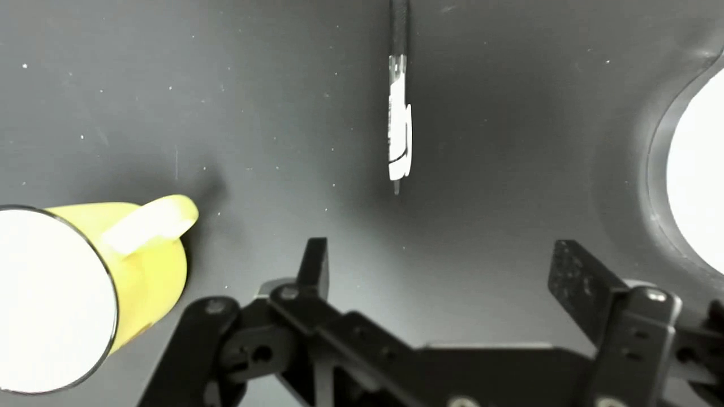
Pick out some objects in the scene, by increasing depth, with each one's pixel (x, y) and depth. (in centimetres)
- yellow mug: [78, 282], 20.0 cm
- white round plate: [58, 301], 20.4 cm
- white round plate: [695, 169], 24.9 cm
- black and white pen: [399, 113], 26.5 cm

